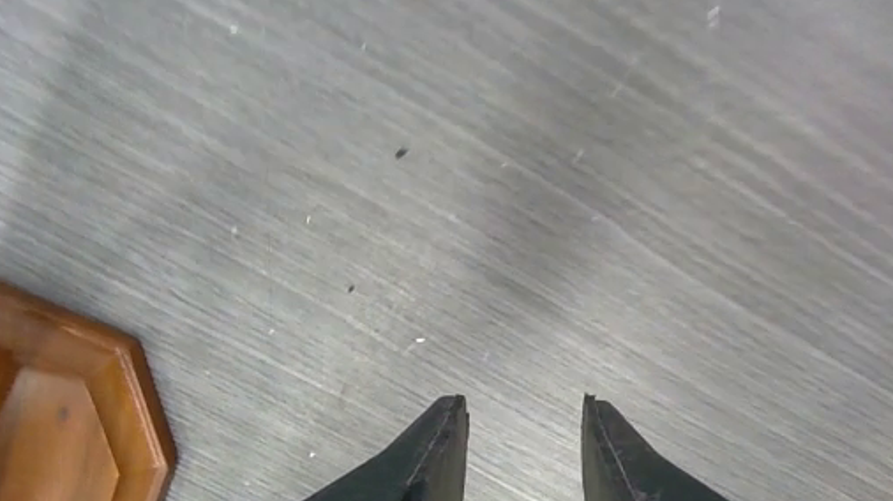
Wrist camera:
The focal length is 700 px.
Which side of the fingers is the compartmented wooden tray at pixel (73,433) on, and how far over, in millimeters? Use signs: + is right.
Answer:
-148
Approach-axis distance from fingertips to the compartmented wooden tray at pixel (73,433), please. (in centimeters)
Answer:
4
